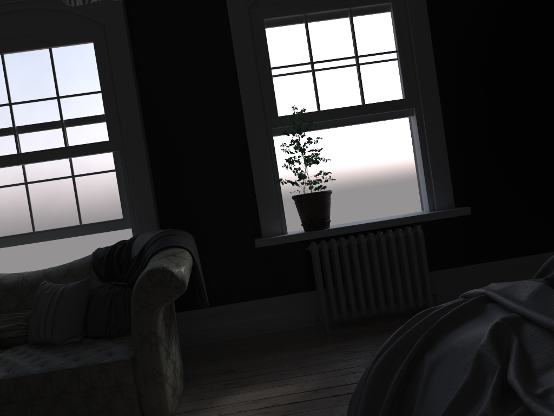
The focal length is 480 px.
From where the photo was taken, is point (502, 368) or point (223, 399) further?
point (223, 399)

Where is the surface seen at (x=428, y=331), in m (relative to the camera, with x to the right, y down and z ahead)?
(0.60, 0.45, 1.90)

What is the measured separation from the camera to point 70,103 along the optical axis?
4.36 m

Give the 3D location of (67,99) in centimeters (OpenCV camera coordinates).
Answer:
(-191, -107, 436)

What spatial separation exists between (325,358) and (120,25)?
11.1ft

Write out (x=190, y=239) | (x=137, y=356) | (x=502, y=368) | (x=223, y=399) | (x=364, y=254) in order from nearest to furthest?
(x=502, y=368) < (x=137, y=356) < (x=223, y=399) < (x=190, y=239) < (x=364, y=254)

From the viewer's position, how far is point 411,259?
4.37 m

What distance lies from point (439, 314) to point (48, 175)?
3.76 meters

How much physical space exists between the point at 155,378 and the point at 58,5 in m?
3.41

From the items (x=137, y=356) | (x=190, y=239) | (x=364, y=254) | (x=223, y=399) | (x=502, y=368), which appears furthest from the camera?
(x=364, y=254)

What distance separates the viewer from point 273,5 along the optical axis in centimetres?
444

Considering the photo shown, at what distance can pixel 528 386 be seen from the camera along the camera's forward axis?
50.6 inches

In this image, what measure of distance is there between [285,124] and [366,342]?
2.06 m

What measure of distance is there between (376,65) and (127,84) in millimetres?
2304

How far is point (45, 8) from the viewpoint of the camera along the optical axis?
432 cm

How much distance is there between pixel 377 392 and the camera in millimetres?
1978

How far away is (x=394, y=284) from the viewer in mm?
4378

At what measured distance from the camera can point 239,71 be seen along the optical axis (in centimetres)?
439

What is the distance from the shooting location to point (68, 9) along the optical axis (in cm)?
429

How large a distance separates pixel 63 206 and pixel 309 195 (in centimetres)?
227

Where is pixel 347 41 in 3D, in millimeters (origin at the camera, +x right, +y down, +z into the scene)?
(657, -1644, 4496)

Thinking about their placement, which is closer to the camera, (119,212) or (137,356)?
(137,356)

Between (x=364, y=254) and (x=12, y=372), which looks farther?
(x=364, y=254)
